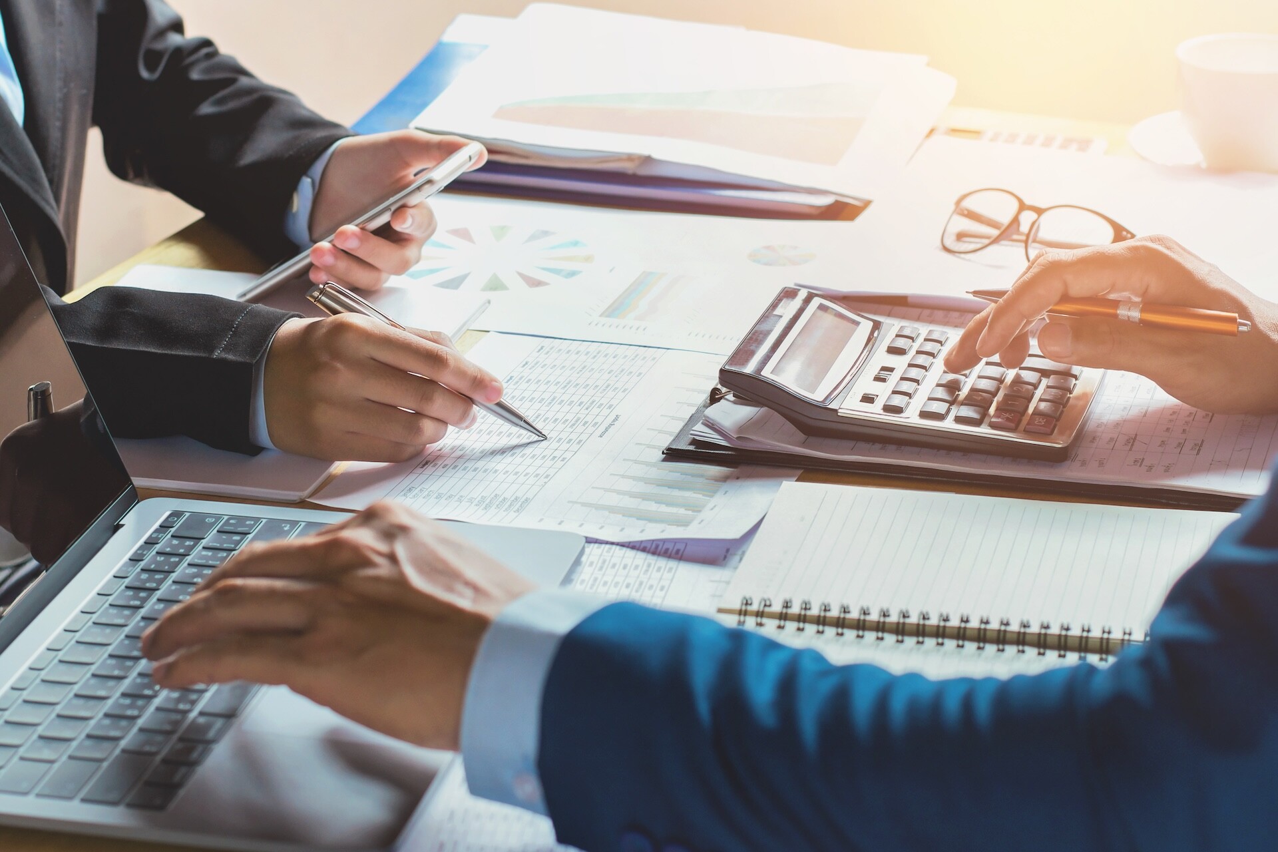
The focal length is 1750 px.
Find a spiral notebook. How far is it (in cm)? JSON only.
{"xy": [960, 575], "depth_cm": 69.6}
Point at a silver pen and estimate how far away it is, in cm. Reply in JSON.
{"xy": [355, 304], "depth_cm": 85.9}
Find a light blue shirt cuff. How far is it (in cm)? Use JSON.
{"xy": [515, 693], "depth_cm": 60.6}
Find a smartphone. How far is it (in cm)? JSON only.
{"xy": [373, 216], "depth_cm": 96.0}
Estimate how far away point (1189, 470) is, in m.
0.757
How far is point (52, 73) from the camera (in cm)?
109.1
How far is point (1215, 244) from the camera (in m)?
0.964
